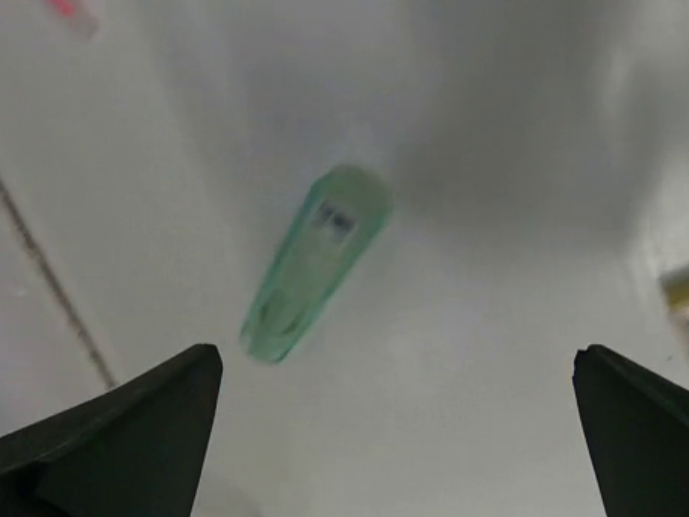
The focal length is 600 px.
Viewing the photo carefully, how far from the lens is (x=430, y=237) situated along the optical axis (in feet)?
0.679

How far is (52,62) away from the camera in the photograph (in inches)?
9.06

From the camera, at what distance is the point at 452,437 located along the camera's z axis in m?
0.234

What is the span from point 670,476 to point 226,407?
205 millimetres

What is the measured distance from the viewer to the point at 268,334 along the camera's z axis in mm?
237

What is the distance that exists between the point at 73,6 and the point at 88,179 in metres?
0.063

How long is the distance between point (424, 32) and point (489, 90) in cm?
2.7

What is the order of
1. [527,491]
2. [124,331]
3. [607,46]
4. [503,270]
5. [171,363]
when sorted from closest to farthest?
[171,363] < [607,46] < [503,270] < [527,491] < [124,331]

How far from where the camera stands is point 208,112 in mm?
217

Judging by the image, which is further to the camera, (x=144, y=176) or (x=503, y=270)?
(x=144, y=176)

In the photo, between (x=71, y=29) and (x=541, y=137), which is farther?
(x=71, y=29)

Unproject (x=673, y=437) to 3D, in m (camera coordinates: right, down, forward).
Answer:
(0.053, 0.029, 0.091)

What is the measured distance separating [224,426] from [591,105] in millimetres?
201

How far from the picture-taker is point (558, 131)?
0.180 meters

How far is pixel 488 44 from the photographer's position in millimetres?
178

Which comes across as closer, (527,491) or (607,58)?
(607,58)

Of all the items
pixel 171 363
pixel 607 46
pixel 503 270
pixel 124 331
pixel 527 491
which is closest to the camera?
pixel 171 363

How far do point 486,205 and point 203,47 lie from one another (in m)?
0.110

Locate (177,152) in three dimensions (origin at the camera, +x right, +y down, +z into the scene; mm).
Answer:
(-61, -39, 227)

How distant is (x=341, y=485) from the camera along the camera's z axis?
0.263 m

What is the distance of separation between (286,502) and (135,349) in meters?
0.098

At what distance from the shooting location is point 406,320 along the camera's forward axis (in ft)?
0.727

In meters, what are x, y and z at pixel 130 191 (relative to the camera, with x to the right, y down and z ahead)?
(-0.082, -0.026, 0.240)
